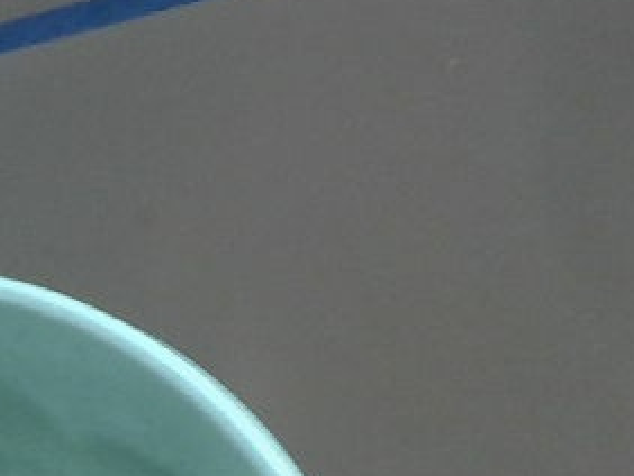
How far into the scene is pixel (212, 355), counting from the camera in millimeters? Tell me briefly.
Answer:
Roughly 315 mm.
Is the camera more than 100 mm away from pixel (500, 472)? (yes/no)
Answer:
Yes.
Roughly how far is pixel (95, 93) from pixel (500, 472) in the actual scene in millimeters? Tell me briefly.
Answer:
roughly 166 mm
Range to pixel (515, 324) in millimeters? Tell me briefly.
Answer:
Close to 288 mm.
